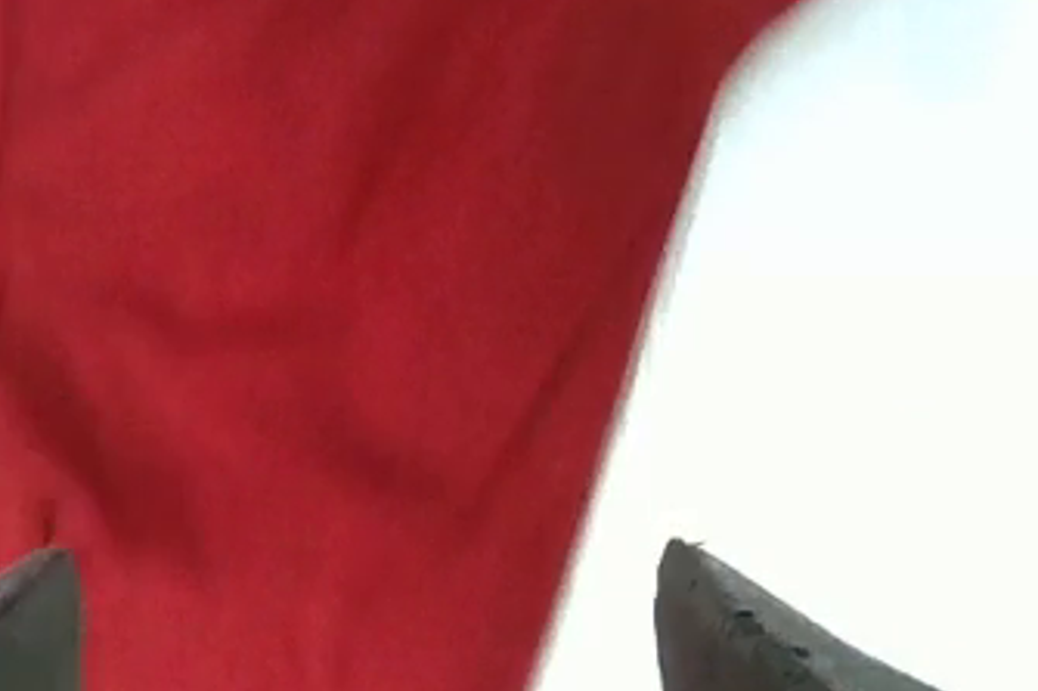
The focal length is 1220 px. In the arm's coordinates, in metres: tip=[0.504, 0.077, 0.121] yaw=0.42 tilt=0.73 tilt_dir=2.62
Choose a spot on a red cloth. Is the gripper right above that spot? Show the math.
Red cloth: at (249, 29)
Where the gripper would land: (608, 391)
Offset right in the image ~ -0.070 m
Offset up in the image ~ 0.063 m
Image right, in the arm's axes = (cos(yaw), sin(yaw)) = (cos(0.42), sin(0.42)) = (0.913, 0.408)
Image up, in the arm's axes = (-sin(yaw), cos(yaw)) = (-0.408, 0.913)
Move = offset right * image right + offset up * image up = -0.070 * (0.913, 0.408) + 0.063 * (-0.408, 0.913) = (-0.090, 0.029) m
Goal = tip + move = (0.504, 0.077) + (-0.090, 0.029) = (0.414, 0.106) m
Length of the move = sqrt((-0.090)**2 + 0.029**2) = 0.095 m
Lined up (within 0.02 m)? 0.095 >= 0.02, so no
